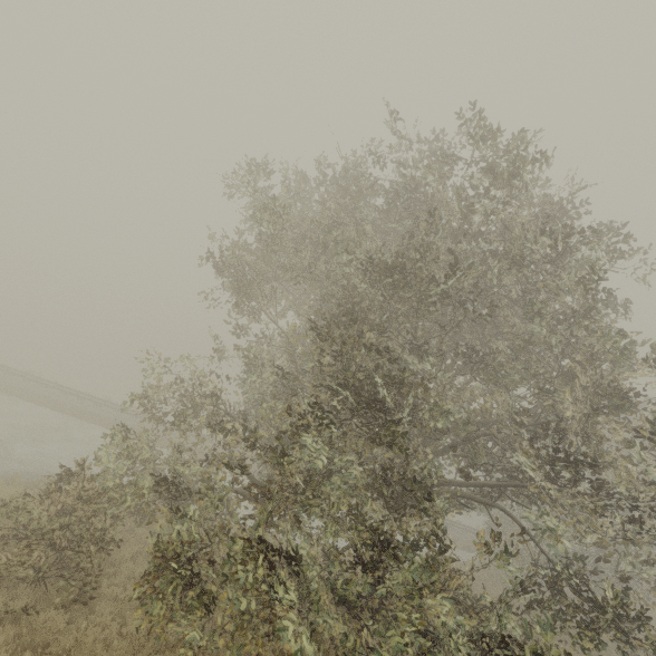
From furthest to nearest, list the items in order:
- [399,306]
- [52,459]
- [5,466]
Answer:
[52,459]
[5,466]
[399,306]

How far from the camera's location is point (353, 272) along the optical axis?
912 centimetres

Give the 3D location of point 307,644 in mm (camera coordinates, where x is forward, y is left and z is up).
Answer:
(5542, 296, -4733)

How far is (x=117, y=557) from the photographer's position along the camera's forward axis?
462 inches

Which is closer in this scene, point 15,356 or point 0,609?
point 0,609

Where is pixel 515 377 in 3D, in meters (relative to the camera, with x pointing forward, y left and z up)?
(8.62, -4.58, -1.17)

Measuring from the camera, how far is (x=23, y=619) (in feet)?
28.4

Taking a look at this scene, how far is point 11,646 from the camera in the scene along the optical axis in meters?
7.91

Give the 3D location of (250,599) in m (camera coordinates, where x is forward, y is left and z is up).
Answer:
(7.11, 1.48, -5.22)

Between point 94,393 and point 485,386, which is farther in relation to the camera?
point 94,393

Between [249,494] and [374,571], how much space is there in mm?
3251

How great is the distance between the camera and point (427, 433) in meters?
9.26

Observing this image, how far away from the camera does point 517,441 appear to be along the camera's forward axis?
8.91 m

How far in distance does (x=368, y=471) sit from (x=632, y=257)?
8198 mm

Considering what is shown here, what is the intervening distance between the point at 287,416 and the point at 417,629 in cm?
434

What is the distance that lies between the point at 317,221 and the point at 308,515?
727 centimetres

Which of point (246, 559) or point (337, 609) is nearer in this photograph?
point (246, 559)

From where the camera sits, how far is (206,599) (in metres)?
7.63

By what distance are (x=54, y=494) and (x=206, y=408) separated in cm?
438

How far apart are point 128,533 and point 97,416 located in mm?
16222

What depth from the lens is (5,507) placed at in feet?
30.6

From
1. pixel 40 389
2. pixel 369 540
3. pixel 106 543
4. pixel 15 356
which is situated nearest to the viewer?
pixel 369 540
